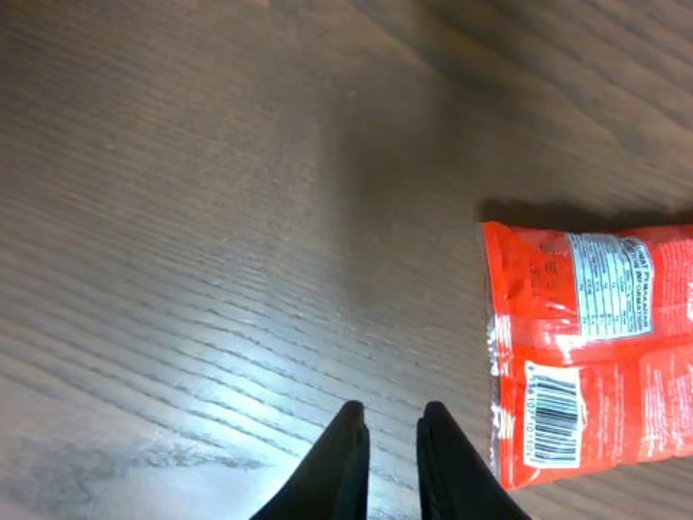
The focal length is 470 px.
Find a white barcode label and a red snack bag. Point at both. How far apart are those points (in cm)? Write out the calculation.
White barcode label: pixel (553, 409), depth: about 18.5 cm
Red snack bag: pixel (666, 327), depth: about 18.2 cm
Difference in the image plane: about 5.4 cm
Depth difference = 18.5 - 18.2 = 0.3 cm
Straight-line distance = sqrt(difference in the image plane^2 + depth difference^2) = sqrt(5.4^2 + 0.3^2) = 5.4 cm
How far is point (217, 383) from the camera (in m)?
0.195
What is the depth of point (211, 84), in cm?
19.1
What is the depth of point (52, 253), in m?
0.187
